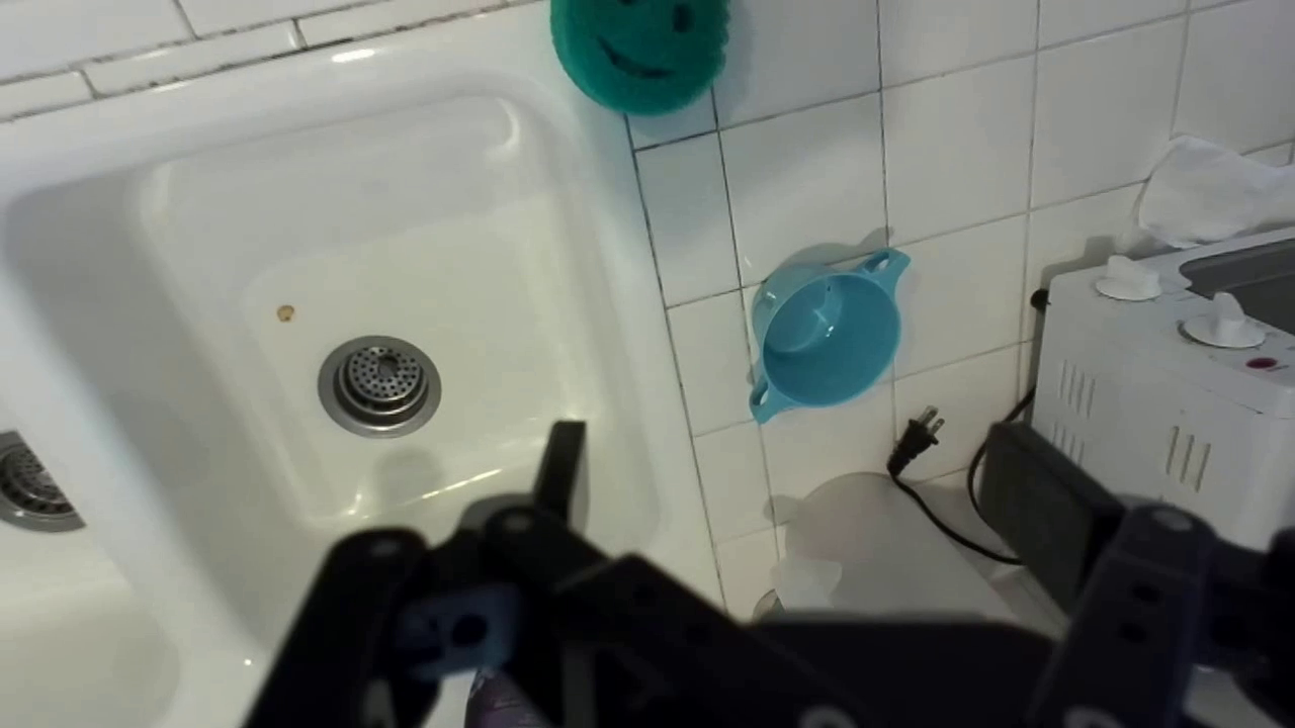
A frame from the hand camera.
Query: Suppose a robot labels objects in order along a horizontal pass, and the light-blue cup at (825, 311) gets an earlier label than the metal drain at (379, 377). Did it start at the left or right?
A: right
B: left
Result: A
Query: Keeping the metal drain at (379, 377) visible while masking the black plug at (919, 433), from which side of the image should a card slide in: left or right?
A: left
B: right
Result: B
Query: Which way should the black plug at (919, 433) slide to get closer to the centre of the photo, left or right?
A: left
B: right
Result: A
